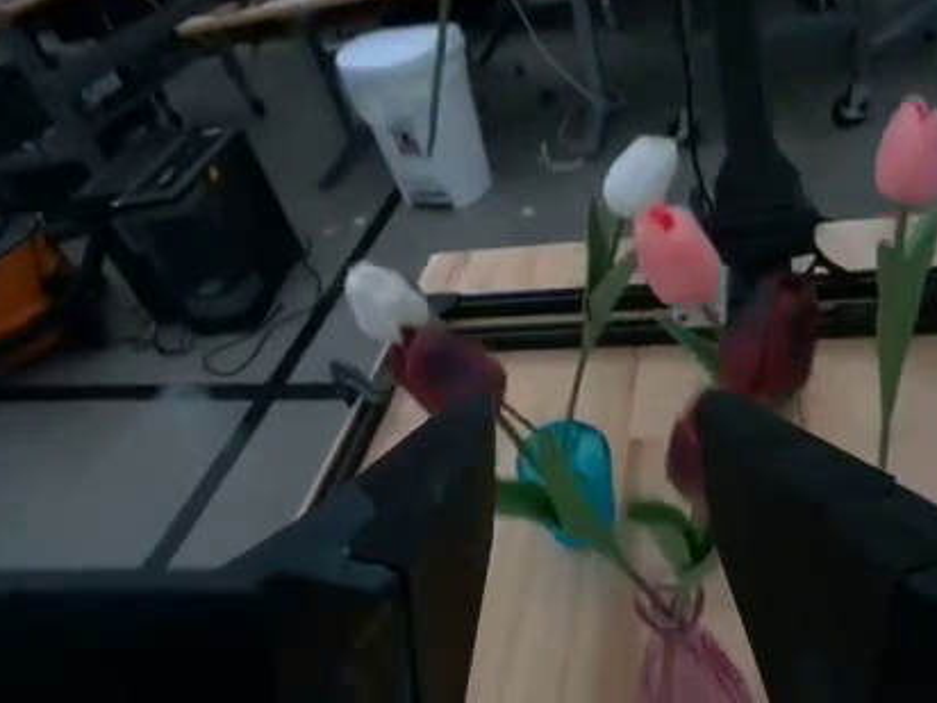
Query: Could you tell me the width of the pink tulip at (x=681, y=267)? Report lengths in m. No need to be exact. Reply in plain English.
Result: About 0.03 m, judging by the image.
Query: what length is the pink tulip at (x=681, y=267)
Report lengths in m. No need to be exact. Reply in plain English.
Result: Maybe 0.05 m.
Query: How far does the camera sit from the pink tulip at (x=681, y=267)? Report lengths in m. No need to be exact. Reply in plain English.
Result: Around 0.30 m.
